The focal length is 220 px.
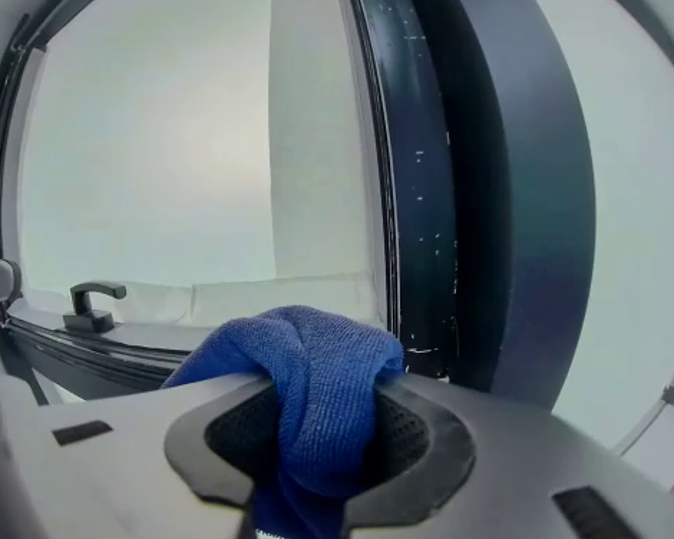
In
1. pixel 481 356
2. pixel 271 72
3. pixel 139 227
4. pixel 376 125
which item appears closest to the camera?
pixel 481 356

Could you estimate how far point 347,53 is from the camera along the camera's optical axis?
0.522 feet

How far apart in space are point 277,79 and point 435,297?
0.242m

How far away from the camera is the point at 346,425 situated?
77 millimetres

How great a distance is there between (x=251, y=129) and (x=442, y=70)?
0.567ft

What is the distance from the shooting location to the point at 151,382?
163 mm

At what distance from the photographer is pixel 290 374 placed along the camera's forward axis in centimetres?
8.2

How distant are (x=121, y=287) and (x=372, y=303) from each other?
0.279 m

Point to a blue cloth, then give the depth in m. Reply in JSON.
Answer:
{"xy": [316, 390], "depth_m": 0.079}

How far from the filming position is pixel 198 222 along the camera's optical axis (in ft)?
0.645

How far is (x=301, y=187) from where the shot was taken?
0.628 feet

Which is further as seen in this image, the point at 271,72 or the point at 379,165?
the point at 271,72

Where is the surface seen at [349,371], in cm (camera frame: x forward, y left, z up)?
(8.0, -0.5, -4.0)

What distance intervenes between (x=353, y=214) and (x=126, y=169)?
0.281 metres

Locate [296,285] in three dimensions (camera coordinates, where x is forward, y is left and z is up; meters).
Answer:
(0.210, 0.040, -0.016)

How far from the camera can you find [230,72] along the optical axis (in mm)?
164

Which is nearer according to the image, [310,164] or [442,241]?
[442,241]

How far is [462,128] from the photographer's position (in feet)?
0.306
